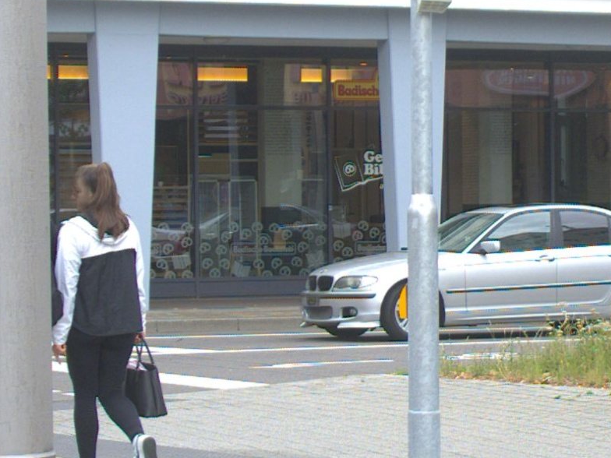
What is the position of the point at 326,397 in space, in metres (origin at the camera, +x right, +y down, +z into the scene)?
(0.16, 1.23, 19.62)

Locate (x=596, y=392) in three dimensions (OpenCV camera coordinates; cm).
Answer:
(205, 115, 1885)

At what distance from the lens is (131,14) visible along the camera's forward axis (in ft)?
106

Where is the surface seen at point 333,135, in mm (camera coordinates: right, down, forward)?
(464, -1513, 43573)

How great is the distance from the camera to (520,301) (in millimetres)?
27660

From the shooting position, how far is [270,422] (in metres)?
17.9

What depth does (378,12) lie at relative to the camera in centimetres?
3368

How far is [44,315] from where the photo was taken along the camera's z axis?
488 inches

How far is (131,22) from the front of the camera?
106ft

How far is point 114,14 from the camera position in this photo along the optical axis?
3233 cm

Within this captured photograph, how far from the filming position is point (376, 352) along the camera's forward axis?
25.2 meters

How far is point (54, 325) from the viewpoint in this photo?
1237cm
